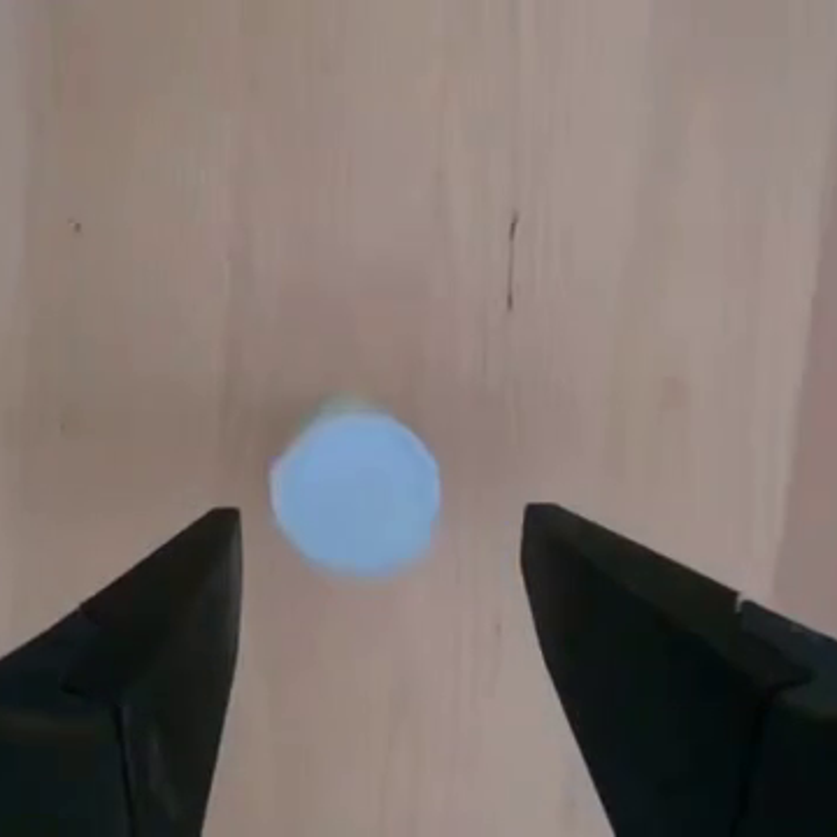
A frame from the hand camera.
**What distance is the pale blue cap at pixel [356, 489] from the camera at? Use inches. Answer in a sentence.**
The camera sees the pale blue cap at pixel [356, 489] at a depth of 4.8 inches.

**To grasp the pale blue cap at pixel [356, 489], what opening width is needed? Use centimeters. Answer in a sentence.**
The breadth of the pale blue cap at pixel [356, 489] is about 2.8 centimeters.

